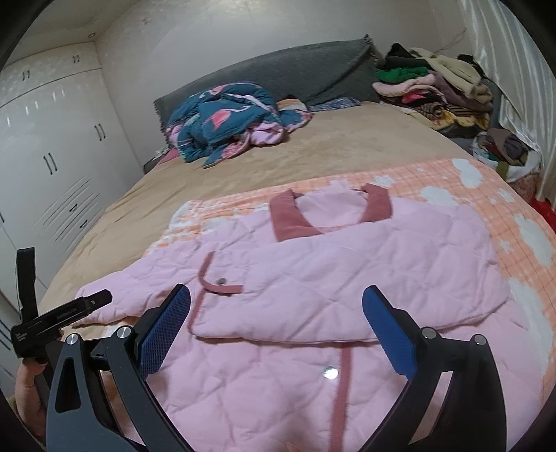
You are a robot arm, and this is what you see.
[INFO] the grey headboard at 295,73 z distance from camera: 1.45m
